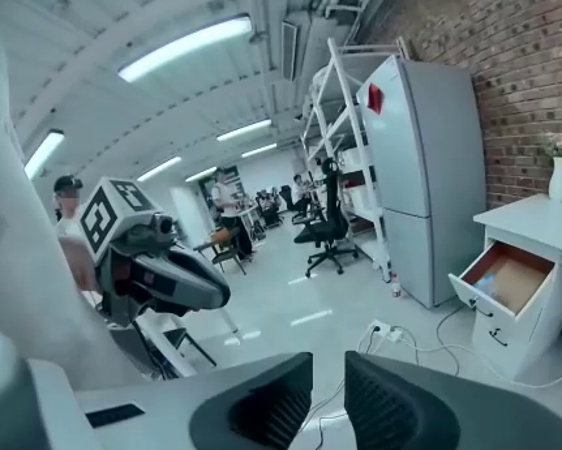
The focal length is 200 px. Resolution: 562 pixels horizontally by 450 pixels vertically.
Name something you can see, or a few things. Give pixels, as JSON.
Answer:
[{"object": "drawer", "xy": [507, 279]}]

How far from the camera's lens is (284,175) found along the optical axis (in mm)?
5406

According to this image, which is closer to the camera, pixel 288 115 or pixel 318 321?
pixel 318 321

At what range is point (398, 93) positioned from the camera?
86.8 cm

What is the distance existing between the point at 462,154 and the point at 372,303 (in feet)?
4.37

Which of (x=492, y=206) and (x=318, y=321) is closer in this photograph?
(x=492, y=206)

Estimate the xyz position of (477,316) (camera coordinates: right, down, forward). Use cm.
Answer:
(104.5, 47.2, 66.3)

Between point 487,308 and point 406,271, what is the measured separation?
0.93m

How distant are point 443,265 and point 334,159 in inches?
63.10

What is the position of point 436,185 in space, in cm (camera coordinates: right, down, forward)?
(88.1, -25.6, 92.5)

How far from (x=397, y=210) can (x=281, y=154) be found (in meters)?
4.50

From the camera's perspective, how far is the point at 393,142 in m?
1.08

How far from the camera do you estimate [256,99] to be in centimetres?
367.3

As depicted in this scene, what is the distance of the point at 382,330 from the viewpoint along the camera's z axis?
1136mm

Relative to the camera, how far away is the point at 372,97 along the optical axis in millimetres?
1079

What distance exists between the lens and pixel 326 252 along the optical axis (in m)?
2.41

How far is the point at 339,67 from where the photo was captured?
1.32 meters

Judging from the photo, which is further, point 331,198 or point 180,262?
point 331,198
